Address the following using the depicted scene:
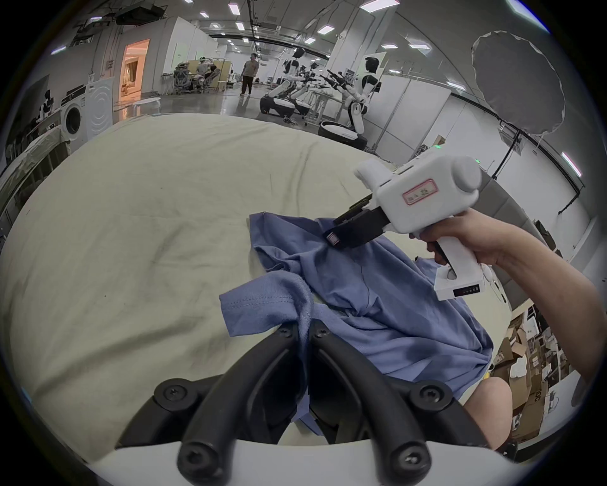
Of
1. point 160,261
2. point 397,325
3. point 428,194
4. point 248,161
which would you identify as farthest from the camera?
point 248,161

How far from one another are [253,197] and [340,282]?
7.98 inches

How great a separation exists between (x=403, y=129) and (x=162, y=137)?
335.3 cm

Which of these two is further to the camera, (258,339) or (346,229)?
(346,229)

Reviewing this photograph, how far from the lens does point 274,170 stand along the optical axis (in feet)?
1.29

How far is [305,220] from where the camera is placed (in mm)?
268

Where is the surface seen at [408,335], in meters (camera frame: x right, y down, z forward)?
(0.145, 0.127, 0.199)

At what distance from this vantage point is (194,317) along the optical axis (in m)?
0.15

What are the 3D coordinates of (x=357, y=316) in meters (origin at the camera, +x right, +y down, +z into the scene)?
(0.068, 0.091, 0.207)

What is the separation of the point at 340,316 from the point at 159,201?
0.32m

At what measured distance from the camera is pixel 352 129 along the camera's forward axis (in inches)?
90.17

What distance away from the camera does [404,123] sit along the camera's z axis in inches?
91.52

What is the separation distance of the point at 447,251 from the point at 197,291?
0.29 meters

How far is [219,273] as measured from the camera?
18.9 centimetres

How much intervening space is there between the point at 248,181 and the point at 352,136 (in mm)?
2437

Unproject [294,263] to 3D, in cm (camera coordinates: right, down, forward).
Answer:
(-1.1, 2.3, 21.2)

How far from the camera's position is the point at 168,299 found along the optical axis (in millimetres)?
147

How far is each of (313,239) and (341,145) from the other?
775 millimetres

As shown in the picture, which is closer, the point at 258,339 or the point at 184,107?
the point at 258,339

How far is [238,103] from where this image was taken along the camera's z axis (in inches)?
133.85

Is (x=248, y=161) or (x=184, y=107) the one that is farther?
(x=184, y=107)

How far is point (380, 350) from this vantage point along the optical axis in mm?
173

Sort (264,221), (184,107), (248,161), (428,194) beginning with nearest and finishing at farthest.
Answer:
(428,194)
(264,221)
(248,161)
(184,107)
